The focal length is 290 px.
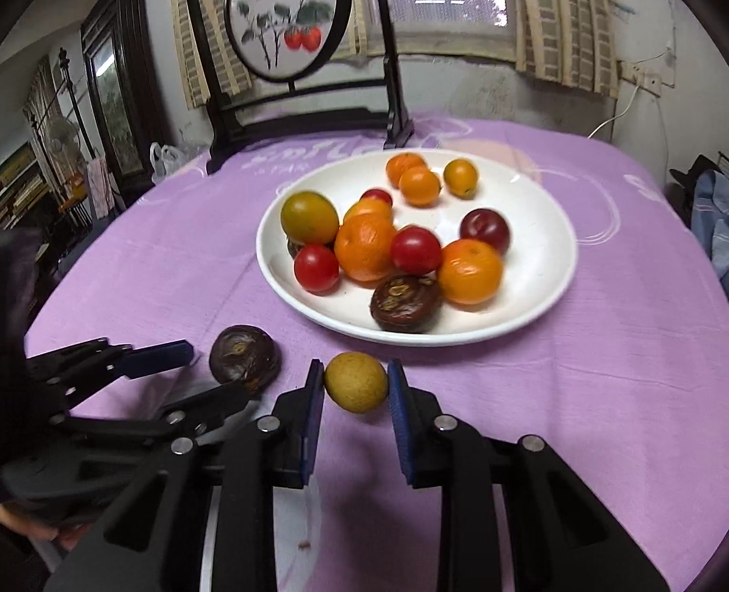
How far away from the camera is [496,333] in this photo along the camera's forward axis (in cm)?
13.3

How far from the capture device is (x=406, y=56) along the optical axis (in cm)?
73.0

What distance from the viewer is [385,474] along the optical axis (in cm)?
12.5

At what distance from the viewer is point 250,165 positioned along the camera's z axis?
41.8cm

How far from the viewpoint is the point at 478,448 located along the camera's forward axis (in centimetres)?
6.6

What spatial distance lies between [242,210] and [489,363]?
0.979 ft

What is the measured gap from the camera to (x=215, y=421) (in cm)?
11.5

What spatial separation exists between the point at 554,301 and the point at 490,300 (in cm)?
4.7

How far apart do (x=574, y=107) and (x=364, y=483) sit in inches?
44.60

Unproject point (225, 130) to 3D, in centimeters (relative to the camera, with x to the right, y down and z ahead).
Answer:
(-27.0, -32.4, 45.8)

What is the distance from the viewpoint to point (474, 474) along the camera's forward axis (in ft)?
0.188

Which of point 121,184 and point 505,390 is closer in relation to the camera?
point 505,390

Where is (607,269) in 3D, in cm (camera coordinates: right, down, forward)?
(20.1, -2.2, 18.0)

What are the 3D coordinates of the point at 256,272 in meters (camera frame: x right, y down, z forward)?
(-0.090, -0.020, 0.233)

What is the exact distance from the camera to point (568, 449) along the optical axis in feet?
0.363

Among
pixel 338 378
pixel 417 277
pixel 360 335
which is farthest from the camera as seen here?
pixel 417 277

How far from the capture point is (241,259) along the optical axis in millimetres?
247

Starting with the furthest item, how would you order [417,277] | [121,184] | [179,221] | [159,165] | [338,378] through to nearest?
[121,184], [159,165], [179,221], [417,277], [338,378]

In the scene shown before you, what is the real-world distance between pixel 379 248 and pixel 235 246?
6.32 inches

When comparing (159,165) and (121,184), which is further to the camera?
(121,184)

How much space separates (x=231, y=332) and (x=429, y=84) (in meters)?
1.018

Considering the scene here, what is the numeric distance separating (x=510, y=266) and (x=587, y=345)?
0.275 ft

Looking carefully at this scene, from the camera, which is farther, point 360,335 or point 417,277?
point 417,277
